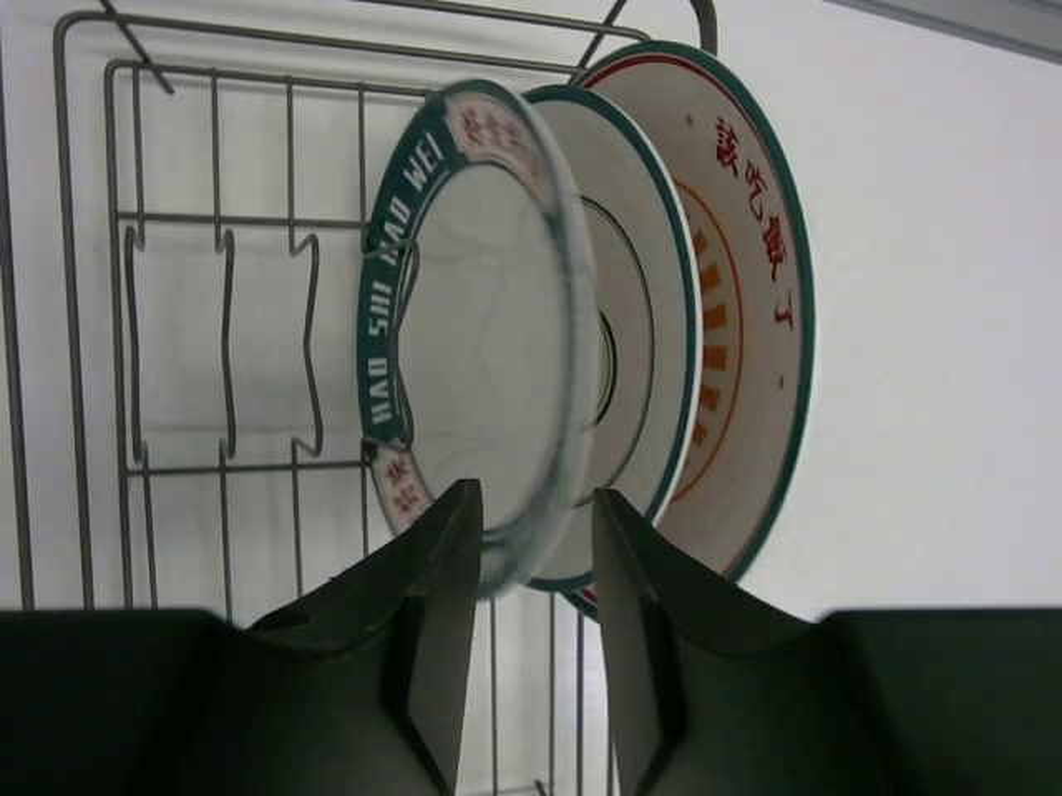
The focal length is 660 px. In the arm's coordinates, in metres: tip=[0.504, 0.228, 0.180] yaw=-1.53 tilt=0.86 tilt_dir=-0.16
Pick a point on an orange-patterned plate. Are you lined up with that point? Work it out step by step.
Orange-patterned plate: pixel (747, 299)
Spot straight below the gripper: (450, 441)
Offset right in the picture ≈ 0.062 m
Offset up in the picture ≈ 0.050 m
Picture right, in the arm's axes = (cos(yaw), sin(yaw)) = (cos(-1.53), sin(-1.53)) = (0.041, -0.999)
Picture up, in the arm's axes = (-sin(yaw), cos(yaw)) = (0.999, 0.041)
Move = offset right · picture right + offset up · picture up = 0.062 · (0.041, -0.999) + 0.050 · (0.999, 0.041) = (0.052, -0.060) m
New position = tip + move = (0.504, 0.228) + (0.052, -0.060) = (0.556, 0.168) m
Length of the move = √(0.052² + (-0.060)²) = 0.079 m
Lined up (within 0.02 m)? 0.079 ≥ 0.02, so no
